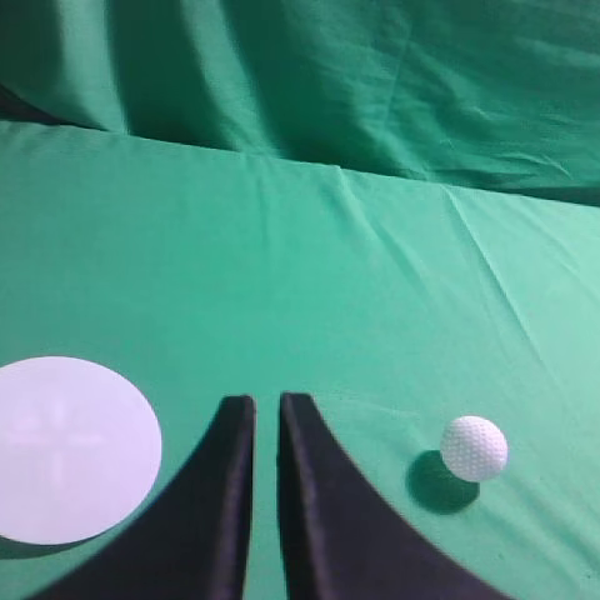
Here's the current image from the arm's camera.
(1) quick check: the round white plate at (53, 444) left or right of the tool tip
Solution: left
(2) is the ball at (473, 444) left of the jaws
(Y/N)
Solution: N
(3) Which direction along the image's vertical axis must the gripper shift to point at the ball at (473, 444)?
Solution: down
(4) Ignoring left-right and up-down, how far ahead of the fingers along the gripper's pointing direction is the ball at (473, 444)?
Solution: 0.214 m
